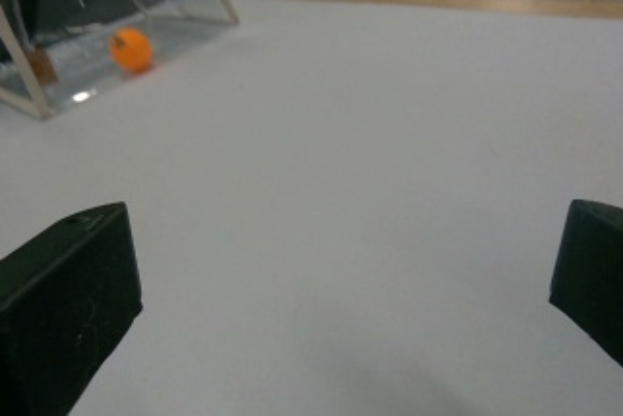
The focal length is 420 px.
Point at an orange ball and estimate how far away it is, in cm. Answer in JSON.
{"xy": [132, 53], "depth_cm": 42.8}
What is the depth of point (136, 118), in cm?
35.4
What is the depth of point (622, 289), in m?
0.07
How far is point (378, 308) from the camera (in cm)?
16.6
